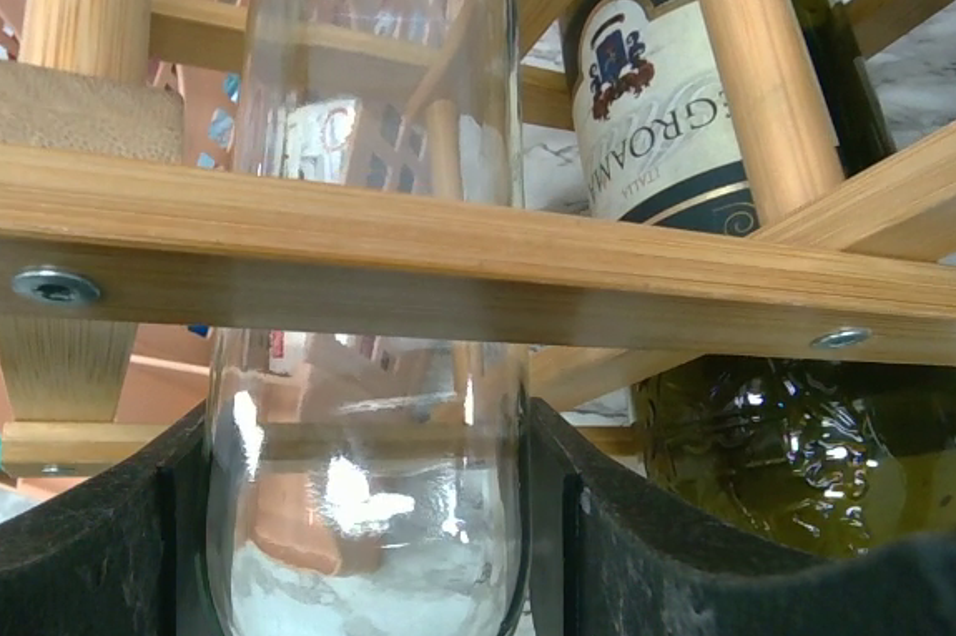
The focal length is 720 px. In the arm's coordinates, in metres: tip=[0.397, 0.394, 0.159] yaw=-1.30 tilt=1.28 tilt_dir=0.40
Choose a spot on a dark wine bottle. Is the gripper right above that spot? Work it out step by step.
Dark wine bottle: pixel (838, 455)
Where the gripper would land: (379, 414)
Offset right in the image ≈ 0.084 m
Offset up in the image ≈ -0.010 m
Image right, in the arm's axes = (cos(yaw), sin(yaw)) = (cos(-1.30), sin(-1.30)) = (0.267, -0.964)
Image up, in the arm's axes = (-sin(yaw), cos(yaw)) = (0.964, 0.267)
Move = offset right × image right + offset up × image up = 0.084 × (0.267, -0.964) + (-0.010) × (0.964, 0.267) = (0.013, -0.084) m
Goal = tip + move = (0.397, 0.394) + (0.013, -0.084) = (0.410, 0.310) m
Distance to move = √(0.013² + (-0.084)²) = 0.085 m
Lined up (within 0.02 m)? 0.085 ≥ 0.02, so no
